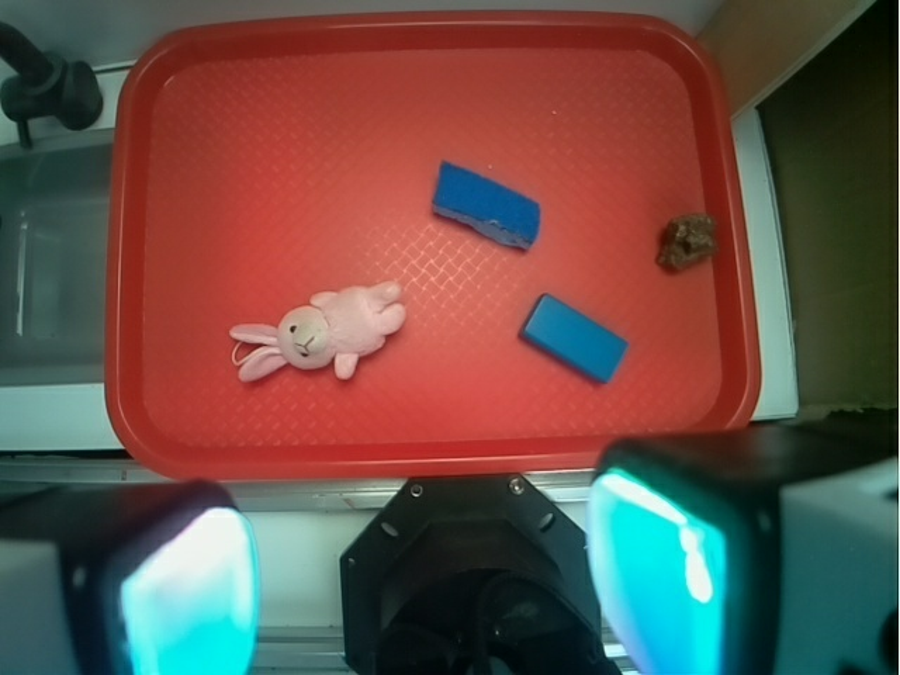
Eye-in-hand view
Input: What's the 3D distance the blue block @ column 575, row 339 to the tray @ column 255, row 141?
Output: 0.254 meters
Input: In the real world, how long is the blue block @ column 575, row 339?
Output: 0.066 meters
Input: Tell me how wide the blue block @ column 575, row 339 is.
Output: 0.032 meters
Input: How far off is the blue block @ column 575, row 339 from whoever took this picture?
Output: 0.291 meters
